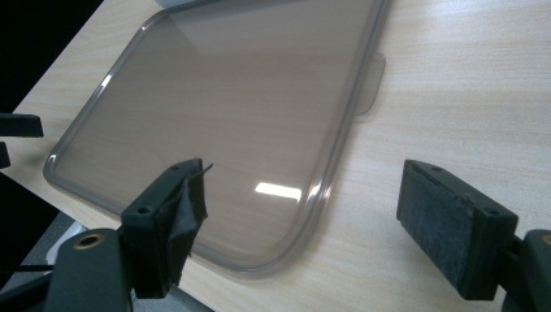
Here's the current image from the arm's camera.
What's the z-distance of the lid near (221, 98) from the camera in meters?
0.23 m

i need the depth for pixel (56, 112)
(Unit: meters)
0.37 m

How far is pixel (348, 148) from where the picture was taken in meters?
0.15 m

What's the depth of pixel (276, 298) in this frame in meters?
0.13 m

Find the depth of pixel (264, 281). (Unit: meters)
0.14 m

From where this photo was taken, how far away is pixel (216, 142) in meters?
0.20 m

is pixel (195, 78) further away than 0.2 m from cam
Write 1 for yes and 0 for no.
1

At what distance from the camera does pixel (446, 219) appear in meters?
0.07 m

